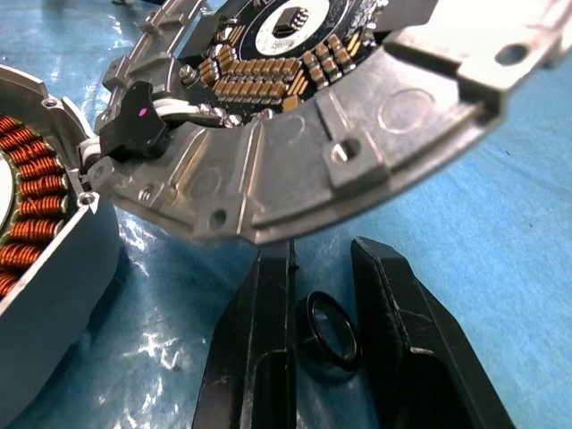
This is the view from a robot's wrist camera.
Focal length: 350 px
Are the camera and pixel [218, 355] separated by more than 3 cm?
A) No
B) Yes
B
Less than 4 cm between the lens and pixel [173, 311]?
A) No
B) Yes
A
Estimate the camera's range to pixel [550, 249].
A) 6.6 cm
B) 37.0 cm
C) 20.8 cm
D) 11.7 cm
D
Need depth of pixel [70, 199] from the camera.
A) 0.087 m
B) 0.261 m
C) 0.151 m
A
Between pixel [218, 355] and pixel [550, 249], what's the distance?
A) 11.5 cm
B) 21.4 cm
A
